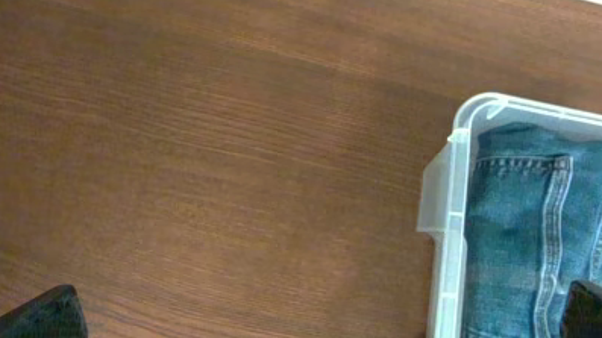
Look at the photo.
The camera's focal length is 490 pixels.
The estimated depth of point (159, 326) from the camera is 422mm.
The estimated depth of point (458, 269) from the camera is 319mm.
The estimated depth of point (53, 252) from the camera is 429mm.
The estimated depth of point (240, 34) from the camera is 479mm.
